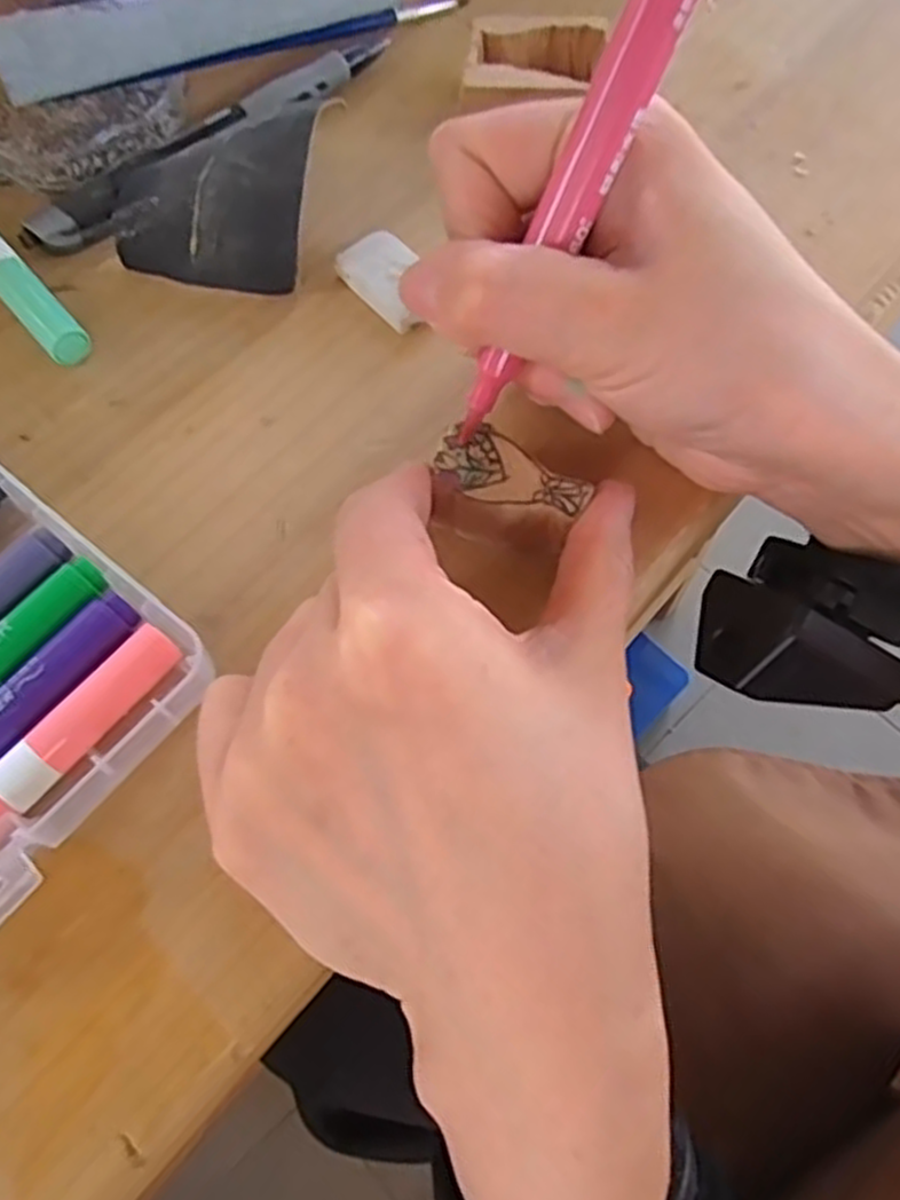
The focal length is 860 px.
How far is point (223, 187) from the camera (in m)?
0.233
